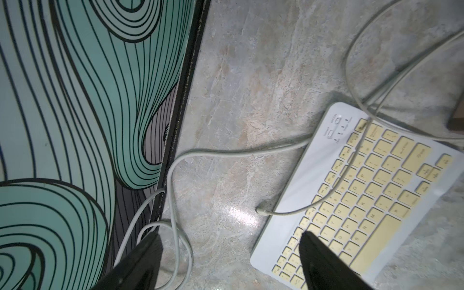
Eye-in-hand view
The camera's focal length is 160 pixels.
### how far ahead along the gripper direction is the yellow keyboard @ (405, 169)
Roughly is fine.
0.10 metres

### Compared with the jaws, is the yellow keyboard on the left or the right?
right

